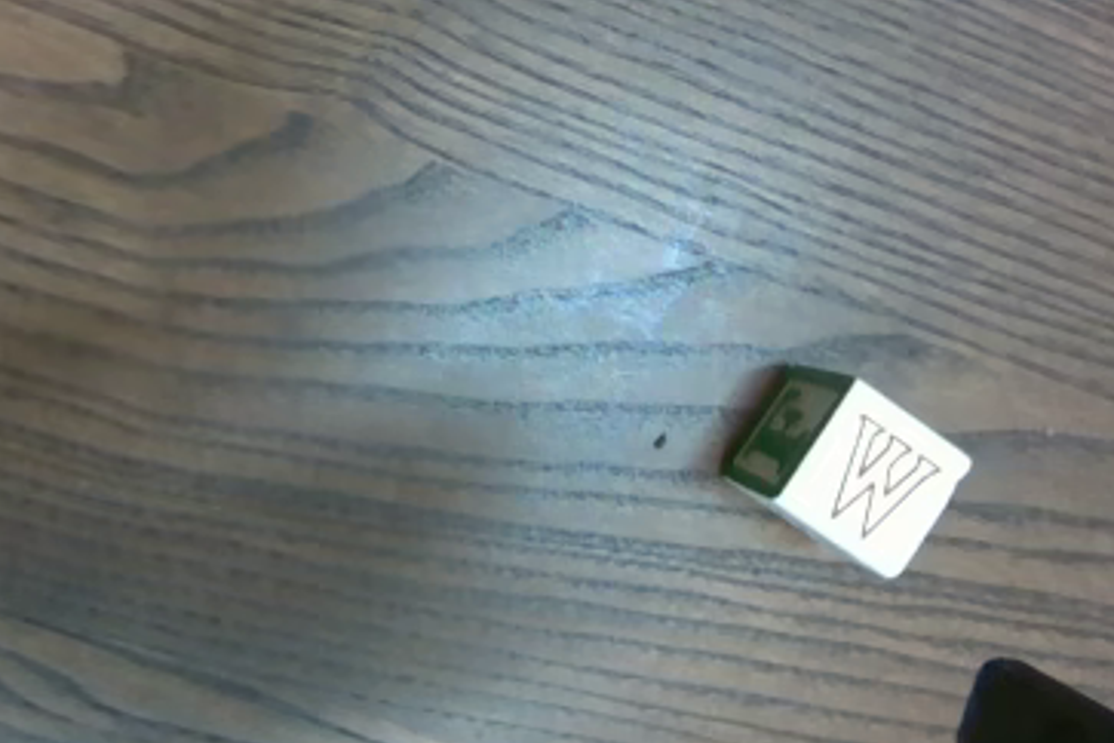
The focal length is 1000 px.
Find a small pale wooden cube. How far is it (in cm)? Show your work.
Position in the image: (857, 471)
Endpoints: (808, 529), (888, 402)
Span in the image = sqrt((888 - 808)**2 + (529 - 402)**2) = 150 px
Physical span ~ 3.0 cm
Depth = focal length * physical span / span in the image = 1000 * 3.0 / 150 = 20.0 cm
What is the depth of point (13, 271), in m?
0.207
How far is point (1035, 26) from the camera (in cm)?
22.5
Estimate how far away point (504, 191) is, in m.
0.216
